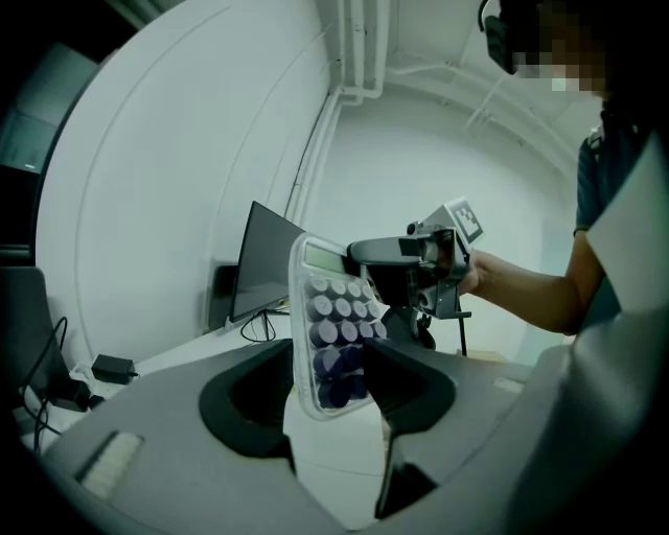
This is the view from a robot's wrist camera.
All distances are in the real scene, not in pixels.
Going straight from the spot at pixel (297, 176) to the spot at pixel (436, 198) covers 128.1 cm.
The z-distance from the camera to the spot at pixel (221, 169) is 45.6 cm.
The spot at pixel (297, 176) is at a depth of 103.5 cm.
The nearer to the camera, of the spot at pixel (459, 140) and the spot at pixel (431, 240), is the spot at pixel (431, 240).
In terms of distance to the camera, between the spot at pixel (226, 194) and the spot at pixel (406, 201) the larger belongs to the spot at pixel (406, 201).
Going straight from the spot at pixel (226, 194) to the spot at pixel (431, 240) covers 69.0 cm.
